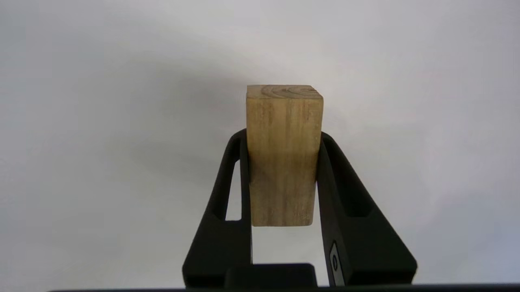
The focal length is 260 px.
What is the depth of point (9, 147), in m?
0.168
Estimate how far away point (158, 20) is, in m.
0.157
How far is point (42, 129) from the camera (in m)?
0.167
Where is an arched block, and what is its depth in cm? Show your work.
Pixel: (284, 154)
Edge pixels: (249, 155), (317, 155)
Size in pixels = 317 - 249 = 68 px
True size ≈ 2.8 cm
Depth = focal length * true size / size in pixels = 260 * 2.8 / 68 = 10.7 cm
